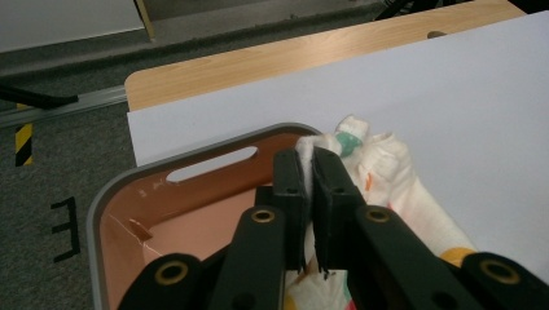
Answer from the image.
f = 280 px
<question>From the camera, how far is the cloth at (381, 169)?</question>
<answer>13.6 cm</answer>
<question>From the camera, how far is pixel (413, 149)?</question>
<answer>35.7 cm</answer>
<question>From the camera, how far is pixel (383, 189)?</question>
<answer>13.6 cm</answer>
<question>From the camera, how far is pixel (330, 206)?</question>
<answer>7.8 cm</answer>
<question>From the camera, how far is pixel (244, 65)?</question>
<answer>44.2 cm</answer>
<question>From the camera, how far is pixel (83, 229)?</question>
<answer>87.0 cm</answer>
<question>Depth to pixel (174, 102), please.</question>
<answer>36.5 cm</answer>
